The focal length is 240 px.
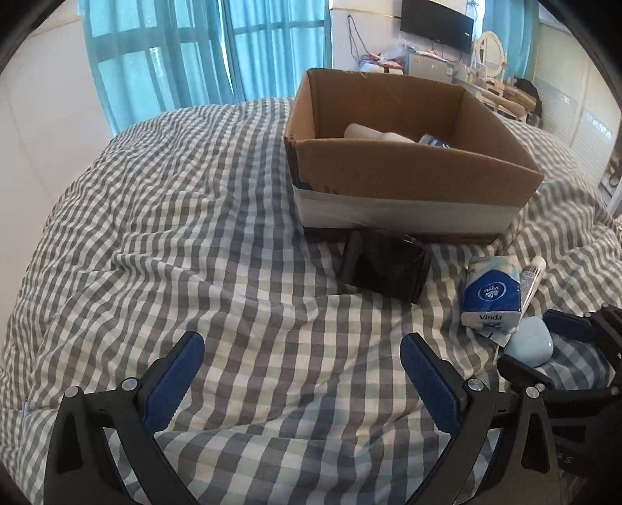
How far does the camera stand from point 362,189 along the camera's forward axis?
0.156 metres

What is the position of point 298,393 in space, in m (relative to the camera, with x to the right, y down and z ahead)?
(-0.002, 0.087, 0.147)

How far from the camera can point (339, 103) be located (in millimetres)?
256

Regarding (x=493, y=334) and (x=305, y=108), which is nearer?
(x=493, y=334)

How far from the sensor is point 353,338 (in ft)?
0.569

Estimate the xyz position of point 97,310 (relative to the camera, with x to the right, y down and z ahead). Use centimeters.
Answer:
(-18.7, 4.1, 15.8)

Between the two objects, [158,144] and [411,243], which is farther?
[158,144]

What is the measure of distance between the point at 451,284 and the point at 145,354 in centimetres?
26.1

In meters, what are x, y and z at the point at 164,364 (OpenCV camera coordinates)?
(-0.053, 0.038, 0.076)

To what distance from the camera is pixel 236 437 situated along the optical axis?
0.338 feet

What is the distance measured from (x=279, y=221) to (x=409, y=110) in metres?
0.239

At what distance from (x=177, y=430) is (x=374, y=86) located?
39.0cm

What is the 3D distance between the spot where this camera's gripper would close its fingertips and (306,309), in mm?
52

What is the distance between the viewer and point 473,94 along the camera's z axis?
7.28 inches

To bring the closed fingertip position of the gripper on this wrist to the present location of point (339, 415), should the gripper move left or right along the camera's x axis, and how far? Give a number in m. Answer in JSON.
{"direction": "right", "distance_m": 0.024}

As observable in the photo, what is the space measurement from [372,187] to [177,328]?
0.172m

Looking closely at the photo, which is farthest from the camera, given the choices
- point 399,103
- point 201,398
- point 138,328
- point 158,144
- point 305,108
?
point 158,144

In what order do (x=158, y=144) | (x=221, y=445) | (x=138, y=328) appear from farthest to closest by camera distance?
(x=158, y=144) > (x=138, y=328) > (x=221, y=445)

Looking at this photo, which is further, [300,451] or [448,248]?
[448,248]

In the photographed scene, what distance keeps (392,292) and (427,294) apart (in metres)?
0.042

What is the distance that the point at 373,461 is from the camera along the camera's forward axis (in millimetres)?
98

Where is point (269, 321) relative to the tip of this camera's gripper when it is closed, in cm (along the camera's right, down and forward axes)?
(-2.2, 0.4, 3.5)

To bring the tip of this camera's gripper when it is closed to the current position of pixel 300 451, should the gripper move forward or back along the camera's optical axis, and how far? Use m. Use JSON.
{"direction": "back", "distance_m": 0.028}

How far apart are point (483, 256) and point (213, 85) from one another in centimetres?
195.7

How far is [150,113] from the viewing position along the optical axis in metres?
0.776

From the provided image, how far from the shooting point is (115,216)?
0.802ft

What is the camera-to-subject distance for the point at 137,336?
15.1 centimetres
